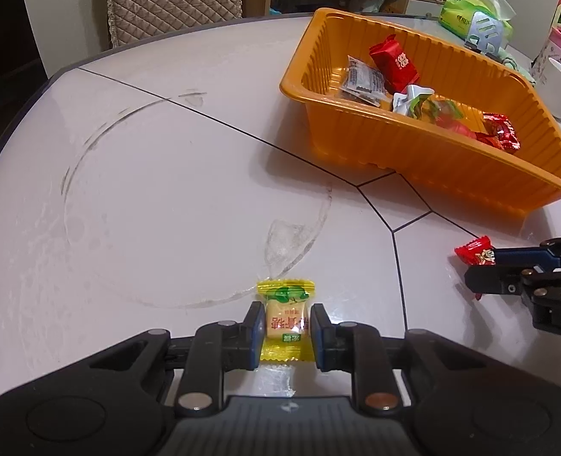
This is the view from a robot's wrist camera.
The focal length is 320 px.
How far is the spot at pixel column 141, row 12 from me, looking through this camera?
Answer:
726 millimetres
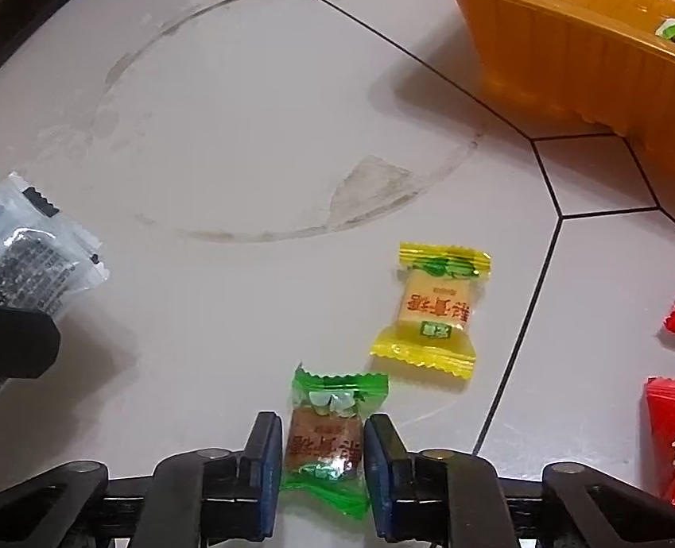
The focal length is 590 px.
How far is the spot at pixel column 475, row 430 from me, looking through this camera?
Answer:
175 millimetres
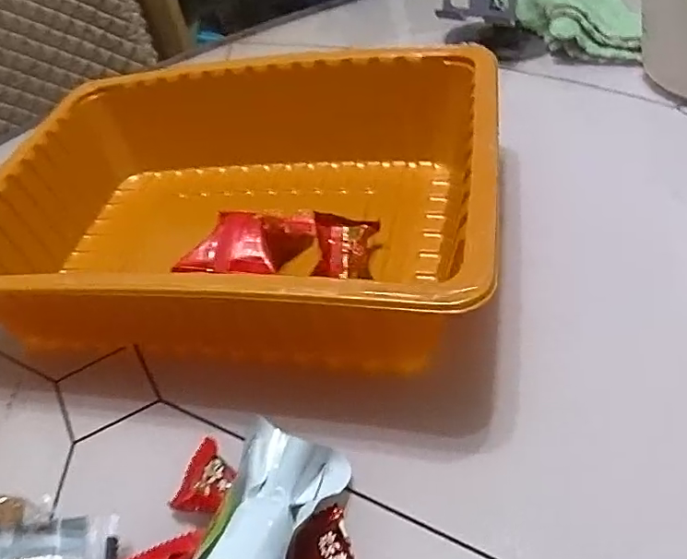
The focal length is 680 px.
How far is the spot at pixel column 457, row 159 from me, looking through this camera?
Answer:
392 millimetres
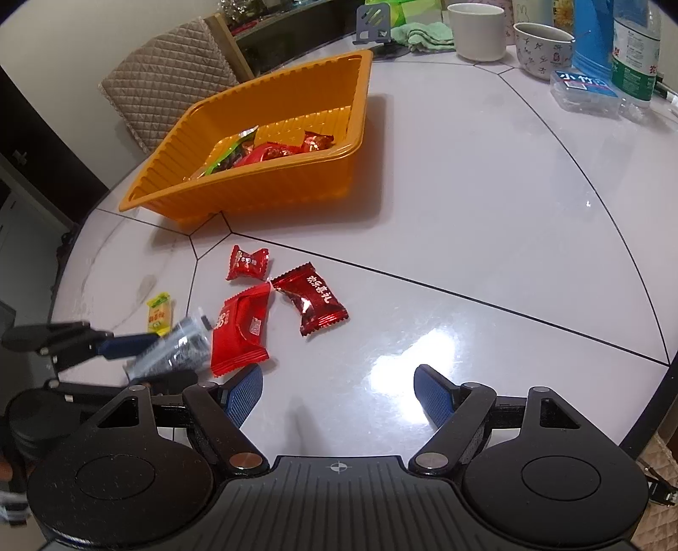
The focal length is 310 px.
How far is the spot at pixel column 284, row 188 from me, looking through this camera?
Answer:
263 millimetres
